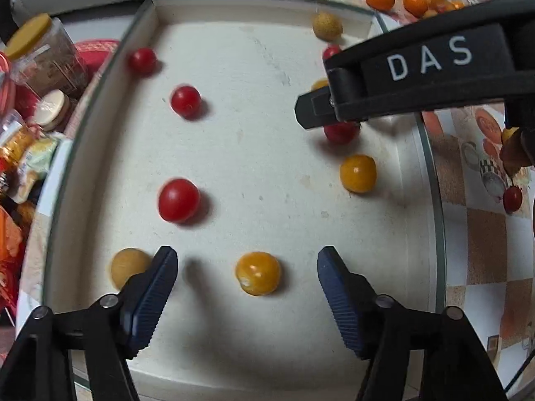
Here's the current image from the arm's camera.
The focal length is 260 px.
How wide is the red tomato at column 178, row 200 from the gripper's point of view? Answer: Approx. 2.1 cm.
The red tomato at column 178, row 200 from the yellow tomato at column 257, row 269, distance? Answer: Approx. 5.1 cm.
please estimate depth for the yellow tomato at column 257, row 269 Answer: Approx. 11.2 cm.
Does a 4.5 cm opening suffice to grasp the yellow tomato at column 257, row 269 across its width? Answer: Yes.
